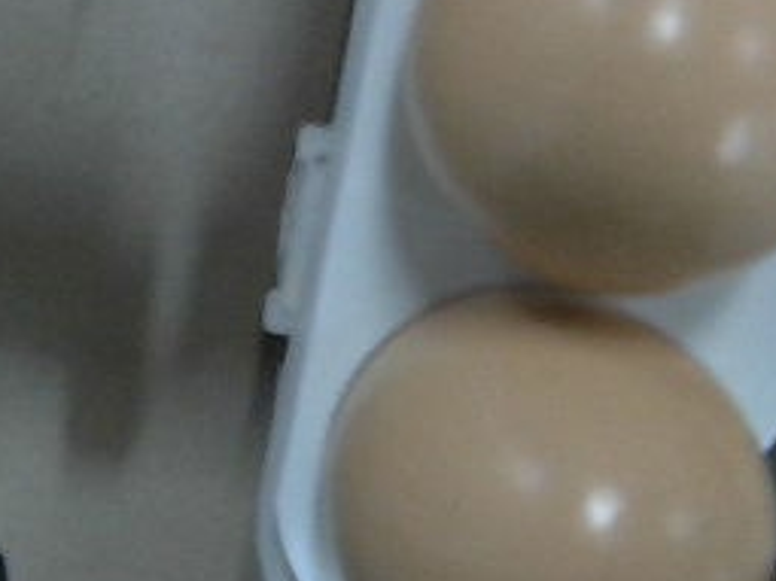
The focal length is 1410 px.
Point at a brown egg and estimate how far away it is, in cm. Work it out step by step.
Position in the image: (555, 503)
Edges: (336, 461), (768, 579)
Apparent size = √((768 - 336)² + (579 - 461)²) = 448 px
Physical size ≈ 4.3 cm
Depth = focal length × physical size / apparent size = 1410 × 4.3 / 448 = 13.5 cm
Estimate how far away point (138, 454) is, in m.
0.193
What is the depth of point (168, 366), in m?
0.190
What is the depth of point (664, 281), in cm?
13.4
